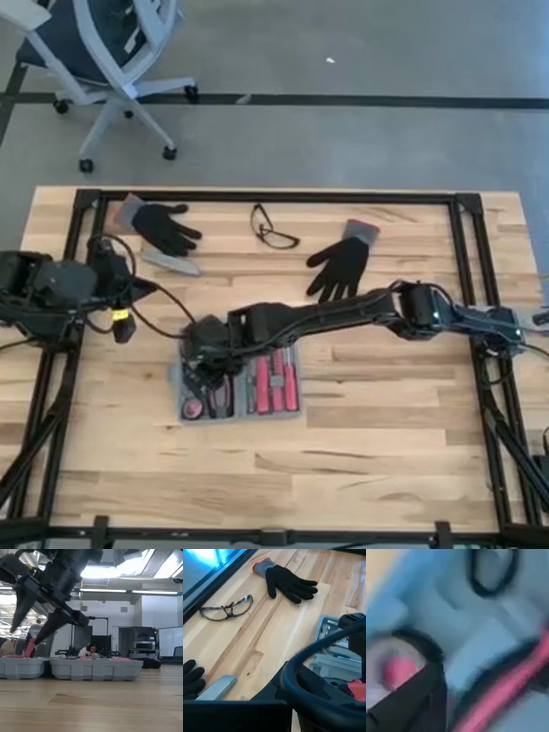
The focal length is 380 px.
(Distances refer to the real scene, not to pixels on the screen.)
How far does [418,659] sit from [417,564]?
0.04m

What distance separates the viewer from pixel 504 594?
0.493ft

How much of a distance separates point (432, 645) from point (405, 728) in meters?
0.10

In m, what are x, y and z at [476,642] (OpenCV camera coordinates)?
(0.008, 0.001, 0.155)

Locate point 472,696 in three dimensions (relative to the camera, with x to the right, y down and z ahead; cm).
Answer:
(0.6, 2.2, 15.5)

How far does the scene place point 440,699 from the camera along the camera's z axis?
92 mm

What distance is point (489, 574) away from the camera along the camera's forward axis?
153 mm

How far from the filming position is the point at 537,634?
14.3 cm

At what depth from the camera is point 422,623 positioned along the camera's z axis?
0.556 feet

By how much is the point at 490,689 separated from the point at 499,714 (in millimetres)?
10

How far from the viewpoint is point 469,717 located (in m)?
0.16

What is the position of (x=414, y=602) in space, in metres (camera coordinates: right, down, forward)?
(-0.019, -0.017, 0.171)

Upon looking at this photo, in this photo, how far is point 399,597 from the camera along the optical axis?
0.17 metres

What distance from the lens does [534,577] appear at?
14.4 cm

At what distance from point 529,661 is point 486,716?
0.03 meters

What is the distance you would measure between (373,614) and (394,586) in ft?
0.06

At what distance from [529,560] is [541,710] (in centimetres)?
5.8

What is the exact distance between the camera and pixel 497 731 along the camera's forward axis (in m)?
0.15
